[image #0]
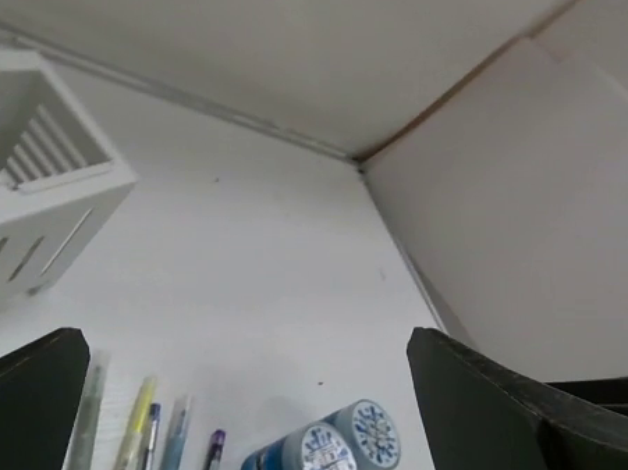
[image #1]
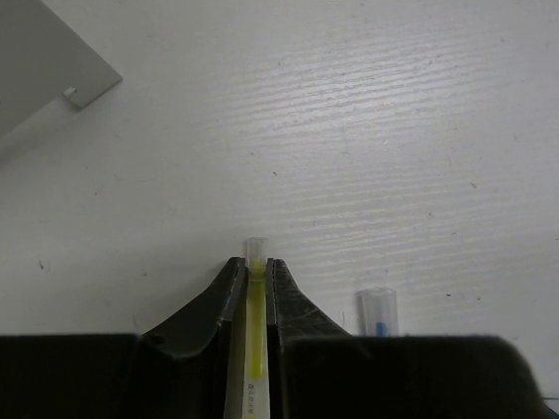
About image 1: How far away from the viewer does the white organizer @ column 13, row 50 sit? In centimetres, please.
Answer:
9.5 centimetres
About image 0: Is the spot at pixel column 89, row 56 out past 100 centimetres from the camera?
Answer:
no
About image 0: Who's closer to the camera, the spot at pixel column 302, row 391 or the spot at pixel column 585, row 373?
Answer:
the spot at pixel column 302, row 391
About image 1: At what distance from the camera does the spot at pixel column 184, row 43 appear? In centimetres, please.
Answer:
14.5 centimetres
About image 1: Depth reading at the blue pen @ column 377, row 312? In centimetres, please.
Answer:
15.5 centimetres
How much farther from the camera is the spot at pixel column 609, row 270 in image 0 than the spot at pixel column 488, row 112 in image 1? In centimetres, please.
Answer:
64.7 centimetres
